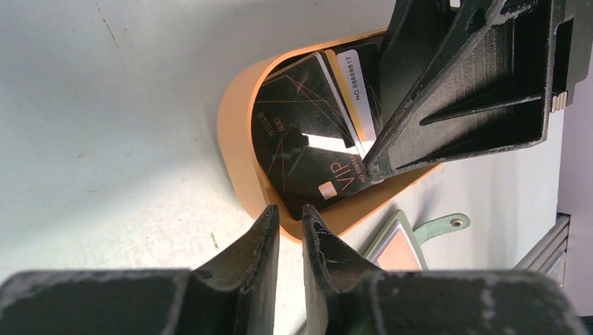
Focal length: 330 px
Prompt: What's the depth of point (x=188, y=66) in this frame (metres)?
Response: around 0.166 meters

Prompt: In this picture, how far from the camera is point (x=132, y=172) (metres)?
Response: around 0.155 meters

Prompt: Need to know if point (x=122, y=262) is further from the camera than point (x=452, y=33). Write 1 for yes and 0 for no.
Response: 1

Prompt: Where along the depth axis is point (x=346, y=194), counting from the camera (metres)?
Response: around 0.201 meters

Prompt: what is distance between point (x=122, y=262) and point (x=562, y=44)
I need it in metres.
Response: around 0.222 meters

Prompt: I want to know how far point (x=176, y=109) is from the camera. I need it in metres.
Response: around 0.165 meters

Prompt: From the camera, how far is point (x=562, y=44) (metres)?
Response: around 0.139 meters

Prompt: How much distance lies between point (x=176, y=109) and point (x=188, y=66), point to point (metres)?
Response: around 0.023 meters

